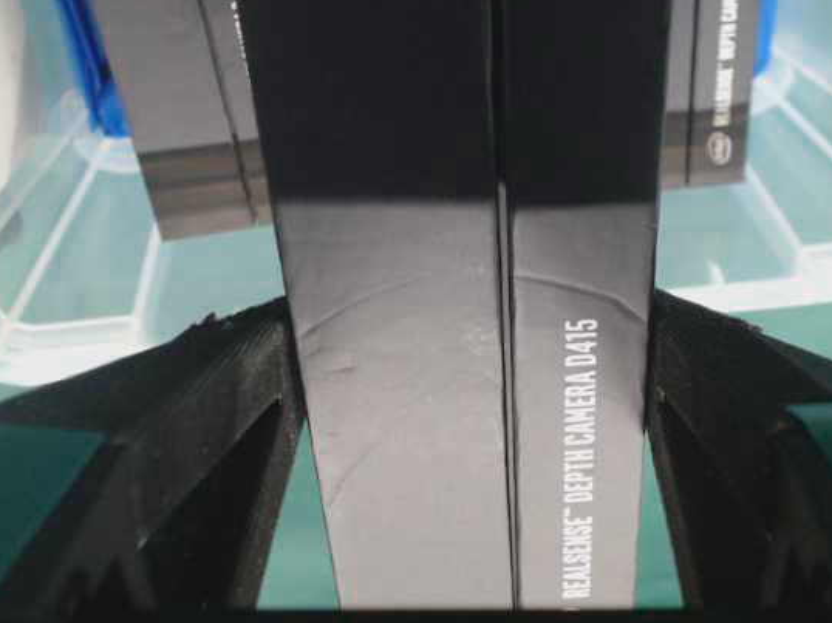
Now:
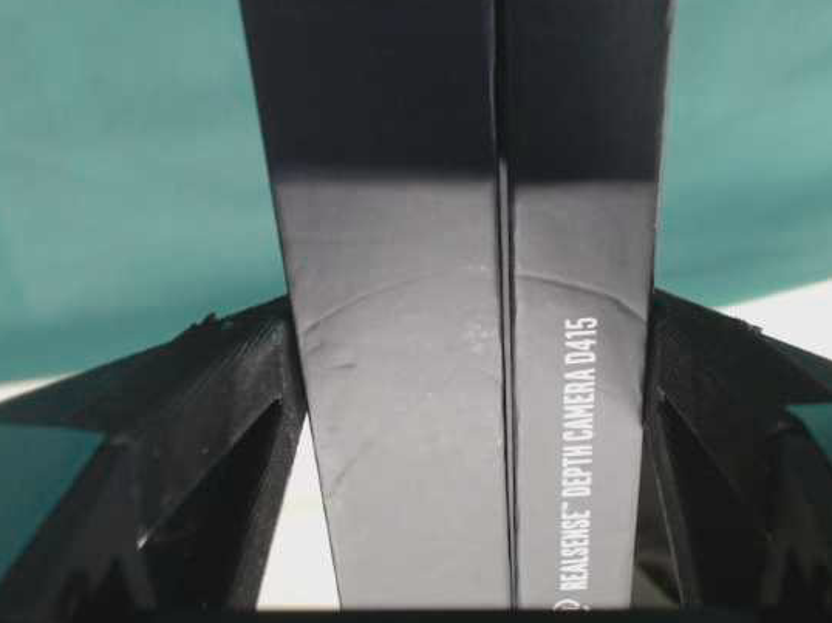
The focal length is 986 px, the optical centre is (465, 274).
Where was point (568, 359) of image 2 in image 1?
moved
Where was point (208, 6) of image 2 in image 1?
hidden
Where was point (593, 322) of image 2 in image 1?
moved
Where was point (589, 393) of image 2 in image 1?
moved
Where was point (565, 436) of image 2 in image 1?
moved
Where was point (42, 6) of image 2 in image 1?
hidden
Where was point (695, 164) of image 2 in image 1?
hidden
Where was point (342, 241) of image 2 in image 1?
moved
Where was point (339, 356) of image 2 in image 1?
moved
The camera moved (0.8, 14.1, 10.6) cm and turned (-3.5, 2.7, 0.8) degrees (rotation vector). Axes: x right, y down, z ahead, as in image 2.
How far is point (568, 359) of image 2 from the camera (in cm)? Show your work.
Same point in image 1: it moved, so can't triangulate
Estimated depth ~ 14.9 cm
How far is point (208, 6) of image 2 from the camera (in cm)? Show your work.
Same point in image 1: hidden, so can't triangulate
Estimated depth ~ 40.5 cm
